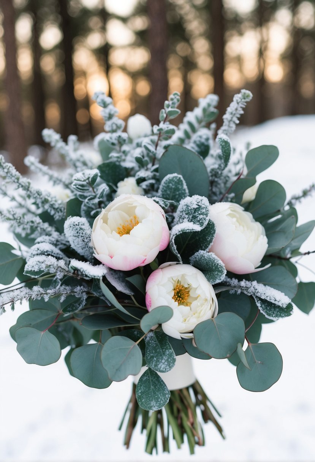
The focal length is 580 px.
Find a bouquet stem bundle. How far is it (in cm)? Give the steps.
Location: (173, 419)
Edge pixels: (119, 428), (218, 412)
Apparent size = sqrt((218 - 119)^2 + (428 - 412)^2) = 100 px
Actual size ≈ 14.2 cm
Distance = focal length * actual size / apparent size = 580 * 14.2 / 100 = 82.4 cm
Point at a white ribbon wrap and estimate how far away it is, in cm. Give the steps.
Location: (176, 374)
Edge pixels: (133, 381), (193, 370)
Apparent size = sqrt((193 - 133)^2 + (381 - 370)^2) = 61 px
Actual size ≈ 8.3 cm
Distance = focal length * actual size / apparent size = 580 * 8.3 / 61 = 78.9 cm
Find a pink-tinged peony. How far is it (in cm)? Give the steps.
Location: (130, 233)
Edge pixels: (97, 258), (160, 208)
Apparent size = sqrt((160 - 97)^2 + (258 - 208)^2) = 80 px
Actual size ≈ 8.4 cm
Distance = focal length * actual size / apparent size = 580 * 8.4 / 80 = 60.9 cm
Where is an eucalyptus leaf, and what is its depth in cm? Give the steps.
Location: (185, 168)
Edge pixels: (165, 151), (208, 188)
Apparent size = sqrt((208 - 165)^2 + (188 - 151)^2) = 57 px
Actual size ≈ 6.7 cm
Distance = focal length * actual size / apparent size = 580 * 6.7 / 57 = 68.2 cm
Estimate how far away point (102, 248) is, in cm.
60.2
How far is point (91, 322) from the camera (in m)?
0.638
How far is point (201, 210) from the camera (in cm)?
62.2
